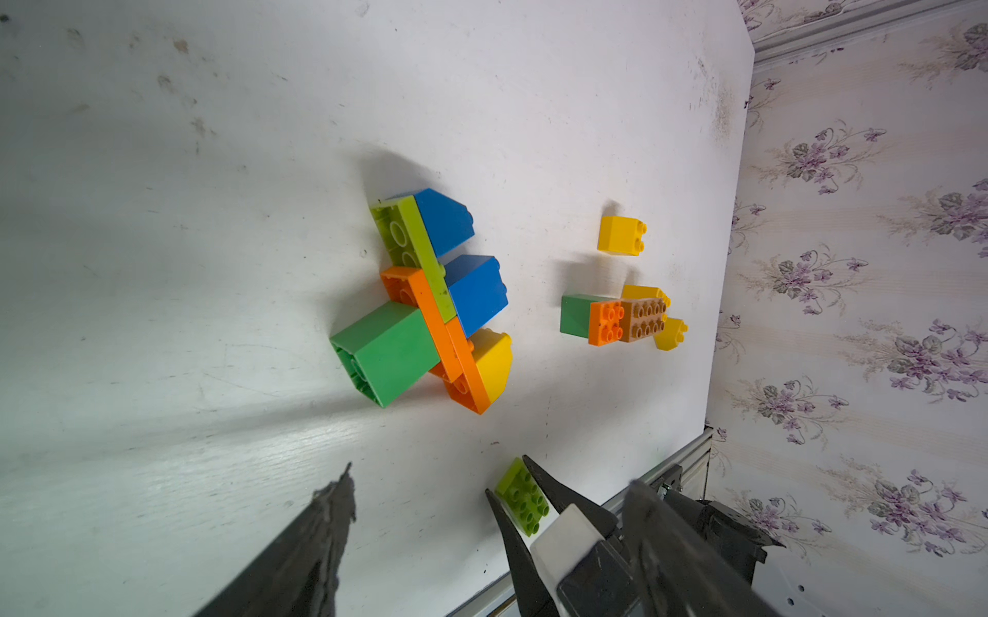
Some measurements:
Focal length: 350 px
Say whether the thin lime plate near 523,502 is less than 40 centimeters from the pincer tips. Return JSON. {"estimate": true}
